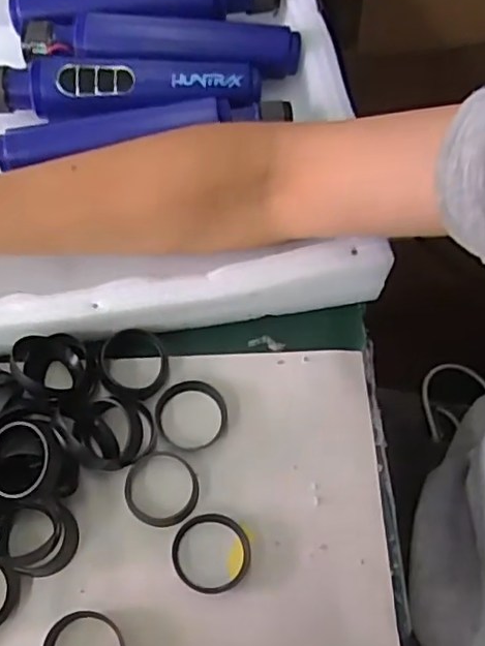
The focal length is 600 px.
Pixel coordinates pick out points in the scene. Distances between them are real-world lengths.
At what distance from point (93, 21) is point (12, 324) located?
0.23 m

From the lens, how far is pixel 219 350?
389mm

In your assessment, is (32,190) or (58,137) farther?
(58,137)

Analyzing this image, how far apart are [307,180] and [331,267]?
5.3cm

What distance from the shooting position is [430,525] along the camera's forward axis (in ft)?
1.50

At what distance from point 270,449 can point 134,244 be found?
5.85 inches

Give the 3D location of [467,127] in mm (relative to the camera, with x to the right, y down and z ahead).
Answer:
(103, -87, 309)

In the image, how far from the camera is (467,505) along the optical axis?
0.45 m

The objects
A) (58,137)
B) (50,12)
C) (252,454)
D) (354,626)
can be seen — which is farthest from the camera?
(50,12)

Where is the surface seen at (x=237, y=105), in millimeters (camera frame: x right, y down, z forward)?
(-6, -136, 419)

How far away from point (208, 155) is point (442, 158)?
0.400 ft

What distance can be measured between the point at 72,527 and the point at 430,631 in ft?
0.80

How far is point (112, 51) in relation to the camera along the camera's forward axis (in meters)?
0.44

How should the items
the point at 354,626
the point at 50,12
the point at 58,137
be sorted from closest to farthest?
the point at 354,626 → the point at 58,137 → the point at 50,12

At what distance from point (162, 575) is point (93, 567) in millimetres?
40

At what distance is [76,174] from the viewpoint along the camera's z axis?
0.35 m

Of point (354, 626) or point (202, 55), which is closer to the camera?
point (354, 626)

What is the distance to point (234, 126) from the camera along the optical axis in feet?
1.20

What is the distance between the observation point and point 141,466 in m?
0.35

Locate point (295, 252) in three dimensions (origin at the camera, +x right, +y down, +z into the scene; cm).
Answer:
(3.0, -3.9, 37.8)

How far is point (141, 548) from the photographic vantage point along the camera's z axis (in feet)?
1.08

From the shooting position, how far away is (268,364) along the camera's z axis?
15.33 inches
